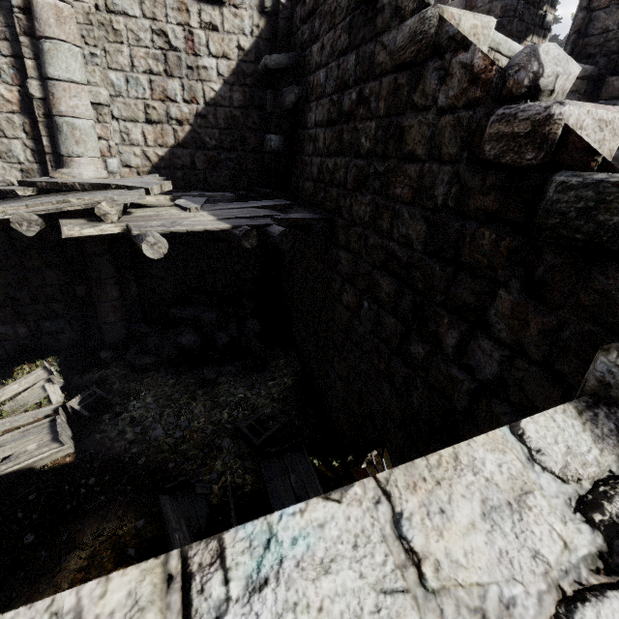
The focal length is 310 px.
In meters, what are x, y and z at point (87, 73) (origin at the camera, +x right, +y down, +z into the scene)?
(-4.55, -4.84, 6.34)

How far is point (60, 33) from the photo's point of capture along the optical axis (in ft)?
18.9

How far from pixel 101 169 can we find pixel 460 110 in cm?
744

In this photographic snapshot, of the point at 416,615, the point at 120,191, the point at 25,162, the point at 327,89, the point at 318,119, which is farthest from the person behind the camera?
the point at 25,162

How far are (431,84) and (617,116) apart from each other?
166cm

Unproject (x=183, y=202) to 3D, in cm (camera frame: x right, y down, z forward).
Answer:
(-221, -187, 542)

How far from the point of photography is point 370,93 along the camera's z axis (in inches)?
168

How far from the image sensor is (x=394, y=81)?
380 centimetres

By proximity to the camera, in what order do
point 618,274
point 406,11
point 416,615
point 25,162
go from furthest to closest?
point 25,162 > point 406,11 > point 618,274 > point 416,615

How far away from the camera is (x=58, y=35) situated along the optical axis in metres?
5.77

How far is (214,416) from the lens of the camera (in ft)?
22.7

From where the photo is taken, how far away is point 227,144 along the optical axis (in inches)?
314

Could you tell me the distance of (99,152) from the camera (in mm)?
6895

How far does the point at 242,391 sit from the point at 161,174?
5.76 meters

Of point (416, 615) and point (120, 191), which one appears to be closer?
point (416, 615)

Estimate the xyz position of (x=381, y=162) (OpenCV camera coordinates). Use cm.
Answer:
(97, -197, 416)

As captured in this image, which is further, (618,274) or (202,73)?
(202,73)

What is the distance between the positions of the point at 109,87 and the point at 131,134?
3.03ft

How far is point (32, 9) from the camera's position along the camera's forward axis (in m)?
5.59

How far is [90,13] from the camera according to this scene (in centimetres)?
600

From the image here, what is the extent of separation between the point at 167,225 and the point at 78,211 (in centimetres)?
423

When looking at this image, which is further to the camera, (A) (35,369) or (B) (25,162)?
(A) (35,369)

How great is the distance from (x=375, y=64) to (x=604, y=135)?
2930 millimetres
